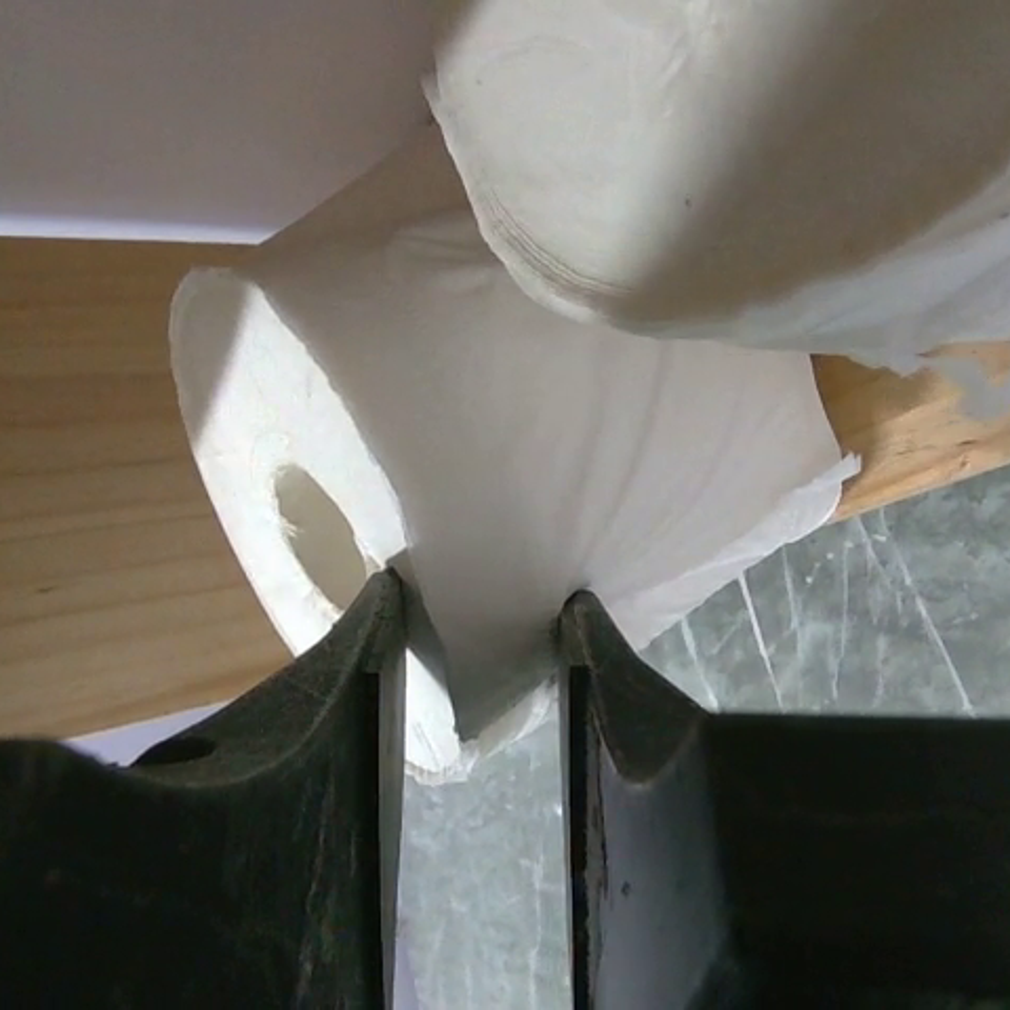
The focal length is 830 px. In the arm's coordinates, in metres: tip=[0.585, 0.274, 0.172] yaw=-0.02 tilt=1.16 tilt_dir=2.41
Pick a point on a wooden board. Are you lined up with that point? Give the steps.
Wooden board: at (78, 600)
Going straight down, the gripper lands at: (721, 552)
Error right in the picture: about -0.211 m
Error up in the picture: about -0.058 m
Picture right, in the arm's axes = (cos(yaw), sin(yaw)) = (cos(-0.02), sin(-0.02)) = (1.000, -0.020)
Picture up, in the arm's axes = (-sin(yaw), cos(yaw)) = (0.020, 1.000)
Move = error right * picture right + error up * picture up = -0.211 * (1.000, -0.020) + (-0.058) * (0.020, 1.000) = (-0.212, -0.054) m
Goal = tip + move = (0.585, 0.274) + (-0.212, -0.054) = (0.373, 0.220) m
Distance to move = sqrt((-0.212)^2 + (-0.054)^2) = 0.219 m
Lined up (within 0.02 m)? 0.219 >= 0.02, so no
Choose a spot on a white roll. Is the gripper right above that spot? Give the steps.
White roll: at (386, 405)
Going straight down, the gripper lands at: (721, 552)
Error right in the picture: about 0.004 m
Error up in the picture: about 0.036 m
Picture right, in the arm's axes = (cos(yaw), sin(yaw)) = (cos(-0.02), sin(-0.02)) = (1.000, -0.020)
Picture up, in the arm's axes = (-sin(yaw), cos(yaw)) = (0.020, 1.000)
Move = error right * picture right + error up * picture up = 0.004 * (1.000, -0.020) + 0.036 * (0.020, 1.000) = (0.005, 0.036) m
Goal = tip + move = (0.585, 0.274) + (0.005, 0.036) = (0.590, 0.310) m
Distance to move = sqrt(0.005^2 + 0.036^2) = 0.036 m
Lined up (within 0.02 m)? 0.036 >= 0.02, so no
